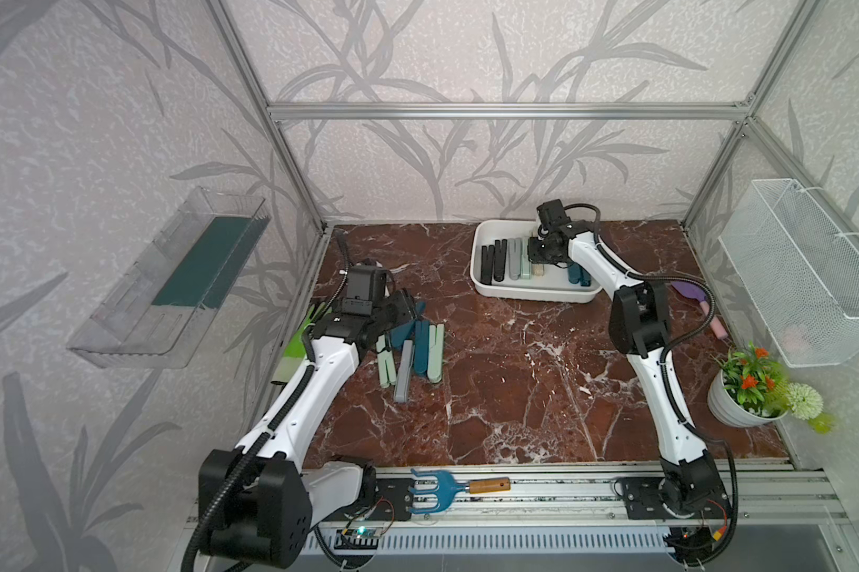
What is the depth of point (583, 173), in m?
1.14
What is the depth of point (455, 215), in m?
1.25
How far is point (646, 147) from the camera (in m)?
1.07
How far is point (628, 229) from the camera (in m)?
1.22
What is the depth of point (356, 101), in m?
0.96
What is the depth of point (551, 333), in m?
0.99
